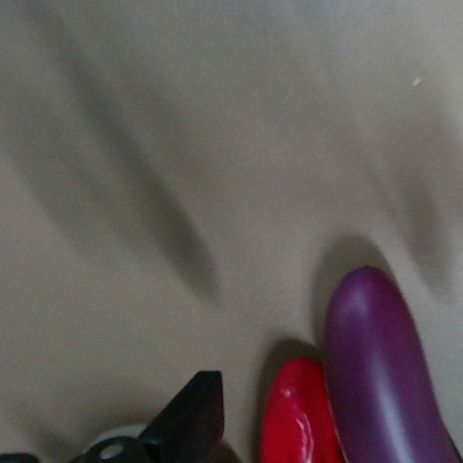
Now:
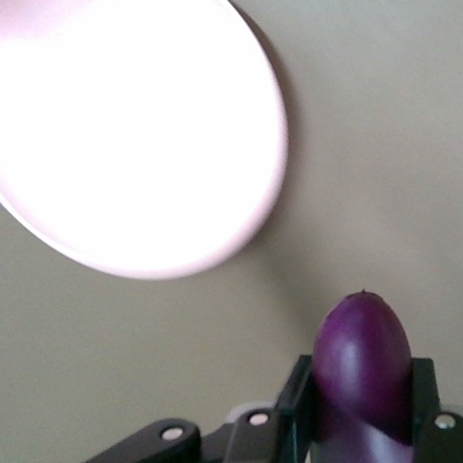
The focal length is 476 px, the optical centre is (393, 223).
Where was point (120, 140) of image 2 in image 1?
out of view
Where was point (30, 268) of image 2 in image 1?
out of view
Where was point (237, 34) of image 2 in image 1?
out of view
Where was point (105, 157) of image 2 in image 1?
out of view
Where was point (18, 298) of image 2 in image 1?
out of view
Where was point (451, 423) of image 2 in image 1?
on the gripper
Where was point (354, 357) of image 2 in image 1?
moved
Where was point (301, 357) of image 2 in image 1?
on the gripper
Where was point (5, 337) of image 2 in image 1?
out of view
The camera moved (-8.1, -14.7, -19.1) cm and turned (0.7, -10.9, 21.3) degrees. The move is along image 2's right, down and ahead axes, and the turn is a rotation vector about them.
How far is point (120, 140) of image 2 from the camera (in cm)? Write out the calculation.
Match in image 1: out of view, so can't triangulate
Depth ≈ 30.4 cm
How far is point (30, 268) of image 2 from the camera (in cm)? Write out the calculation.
Match in image 1: out of view, so can't triangulate
Depth ≈ 34.0 cm
